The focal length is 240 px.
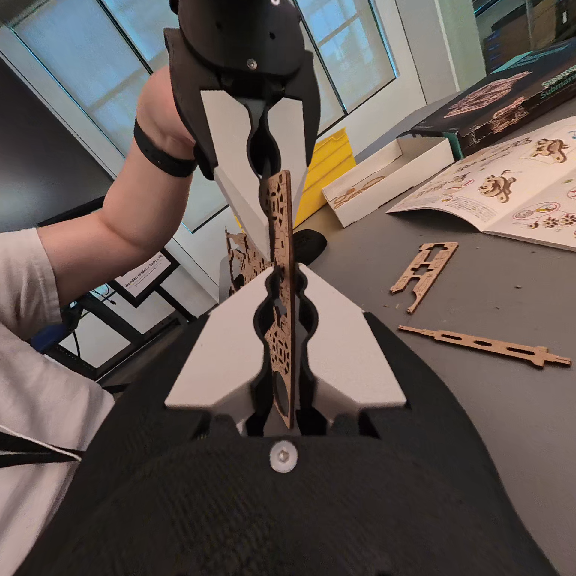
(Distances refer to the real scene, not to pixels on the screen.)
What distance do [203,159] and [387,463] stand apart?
0.626 ft

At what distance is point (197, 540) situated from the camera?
4.0 centimetres

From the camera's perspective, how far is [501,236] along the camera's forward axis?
0.188m

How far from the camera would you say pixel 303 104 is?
155 mm

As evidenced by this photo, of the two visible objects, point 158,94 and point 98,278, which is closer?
point 158,94

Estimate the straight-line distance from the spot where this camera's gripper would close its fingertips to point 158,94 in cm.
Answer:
17.8

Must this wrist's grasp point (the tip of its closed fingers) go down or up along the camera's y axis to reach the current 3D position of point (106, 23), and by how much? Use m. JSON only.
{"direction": "up", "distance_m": 2.290}

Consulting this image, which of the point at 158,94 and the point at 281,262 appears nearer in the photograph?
the point at 281,262

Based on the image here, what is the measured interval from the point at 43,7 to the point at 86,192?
2.240 meters

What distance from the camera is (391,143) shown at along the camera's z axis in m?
0.471

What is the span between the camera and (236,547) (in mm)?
39

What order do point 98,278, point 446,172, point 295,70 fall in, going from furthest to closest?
point 98,278 > point 446,172 > point 295,70

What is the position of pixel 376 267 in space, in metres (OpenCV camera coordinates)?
(0.092, -0.021, 0.253)

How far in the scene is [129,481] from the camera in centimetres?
4.7

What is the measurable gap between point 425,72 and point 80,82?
3484 millimetres

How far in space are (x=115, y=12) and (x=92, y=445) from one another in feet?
11.451

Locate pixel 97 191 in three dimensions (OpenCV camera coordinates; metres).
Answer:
(-0.946, -0.480, 1.199)

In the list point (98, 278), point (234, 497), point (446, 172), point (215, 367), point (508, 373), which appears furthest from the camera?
point (98, 278)

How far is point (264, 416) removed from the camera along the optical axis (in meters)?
0.186

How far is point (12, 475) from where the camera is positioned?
0.194m

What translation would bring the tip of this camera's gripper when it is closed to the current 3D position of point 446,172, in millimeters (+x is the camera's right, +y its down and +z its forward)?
(209, -138, 162)

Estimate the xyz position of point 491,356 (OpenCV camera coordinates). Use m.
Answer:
(0.110, 0.037, 0.131)

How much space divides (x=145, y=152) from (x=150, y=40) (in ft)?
10.182

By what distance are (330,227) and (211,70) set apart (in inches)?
11.95

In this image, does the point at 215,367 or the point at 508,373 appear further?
the point at 508,373

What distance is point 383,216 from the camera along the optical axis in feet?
1.091

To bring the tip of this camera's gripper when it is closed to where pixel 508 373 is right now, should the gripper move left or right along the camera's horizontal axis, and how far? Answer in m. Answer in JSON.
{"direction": "right", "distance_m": 0.112}
